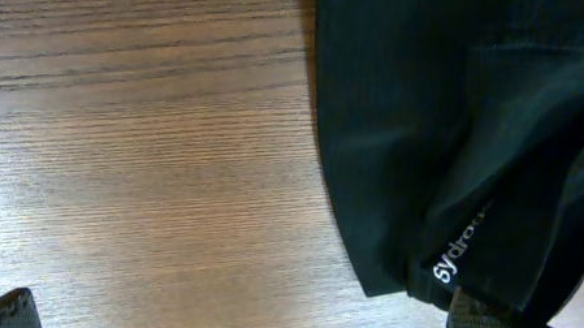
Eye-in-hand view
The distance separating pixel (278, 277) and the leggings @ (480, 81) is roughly 6 in.
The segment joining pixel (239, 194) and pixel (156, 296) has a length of 3 in.
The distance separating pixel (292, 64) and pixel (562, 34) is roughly 3 in.
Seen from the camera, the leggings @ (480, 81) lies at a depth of 6 in.
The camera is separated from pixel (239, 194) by 8 in.
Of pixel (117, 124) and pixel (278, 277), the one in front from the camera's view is pixel (117, 124).
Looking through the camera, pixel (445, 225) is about 8 in away.
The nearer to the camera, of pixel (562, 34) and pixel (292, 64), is pixel (562, 34).
